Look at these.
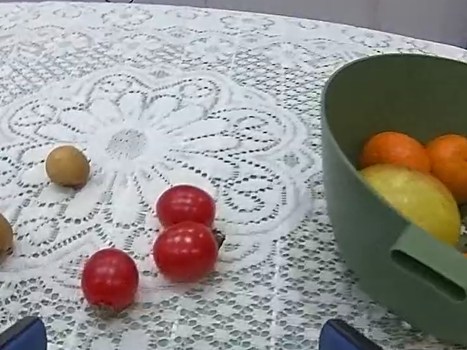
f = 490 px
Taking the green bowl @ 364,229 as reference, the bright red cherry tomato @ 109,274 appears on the left side in the photo.
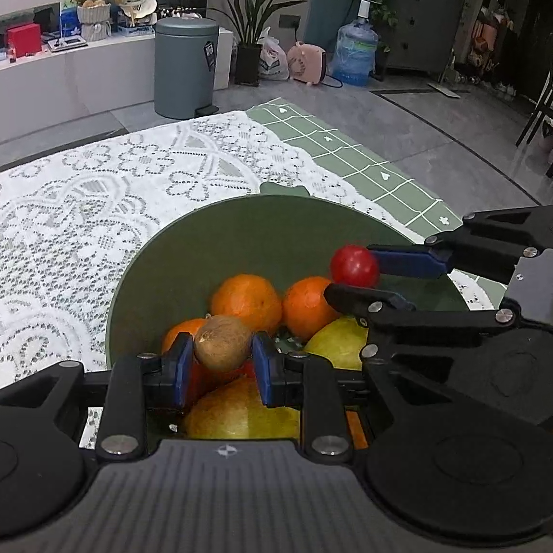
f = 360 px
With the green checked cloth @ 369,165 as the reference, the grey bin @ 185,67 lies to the left in the picture.
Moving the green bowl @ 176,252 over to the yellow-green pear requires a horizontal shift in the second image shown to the right.
